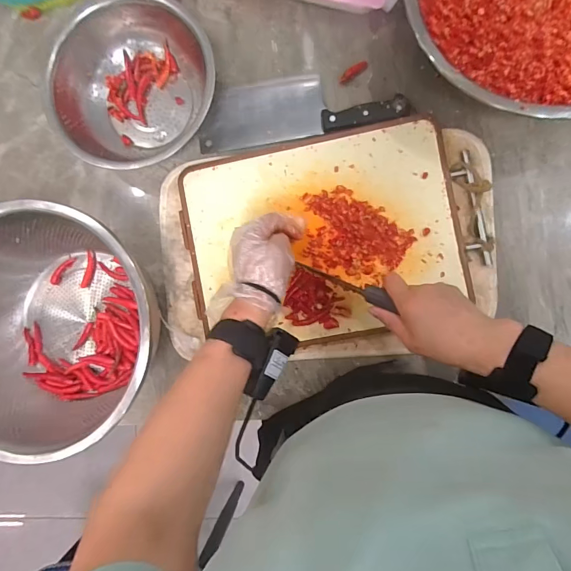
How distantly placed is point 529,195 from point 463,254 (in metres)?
0.12

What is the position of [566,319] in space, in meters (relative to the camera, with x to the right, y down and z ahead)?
(0.344, 0.042, 0.475)

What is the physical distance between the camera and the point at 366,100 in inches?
20.39

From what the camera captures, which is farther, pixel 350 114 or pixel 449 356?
pixel 350 114

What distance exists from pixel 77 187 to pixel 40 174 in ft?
0.18

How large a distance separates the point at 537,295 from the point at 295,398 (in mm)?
332

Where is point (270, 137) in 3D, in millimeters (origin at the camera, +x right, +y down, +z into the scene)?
(-21, -200, 525)

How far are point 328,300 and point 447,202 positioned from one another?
0.19 meters

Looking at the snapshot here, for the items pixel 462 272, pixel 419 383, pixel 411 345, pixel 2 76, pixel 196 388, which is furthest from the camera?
pixel 2 76

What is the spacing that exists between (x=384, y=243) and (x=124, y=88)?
41.5 cm

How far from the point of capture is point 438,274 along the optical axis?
0.48 m

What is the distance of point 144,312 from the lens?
420 millimetres

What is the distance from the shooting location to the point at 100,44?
50.6 centimetres

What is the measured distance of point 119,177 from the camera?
555mm

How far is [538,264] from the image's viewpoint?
483 millimetres

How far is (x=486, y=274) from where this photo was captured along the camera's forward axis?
48.9 cm

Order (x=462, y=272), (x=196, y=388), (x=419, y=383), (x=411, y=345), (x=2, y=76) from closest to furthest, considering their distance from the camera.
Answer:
(x=196, y=388) < (x=411, y=345) < (x=419, y=383) < (x=462, y=272) < (x=2, y=76)

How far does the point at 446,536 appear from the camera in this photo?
0.16m

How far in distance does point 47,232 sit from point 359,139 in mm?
441

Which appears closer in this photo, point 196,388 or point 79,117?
point 196,388

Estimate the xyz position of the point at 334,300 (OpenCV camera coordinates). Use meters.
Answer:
(0.063, 0.020, 0.497)

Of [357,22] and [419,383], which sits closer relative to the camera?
[419,383]

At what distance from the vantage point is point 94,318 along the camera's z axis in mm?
544
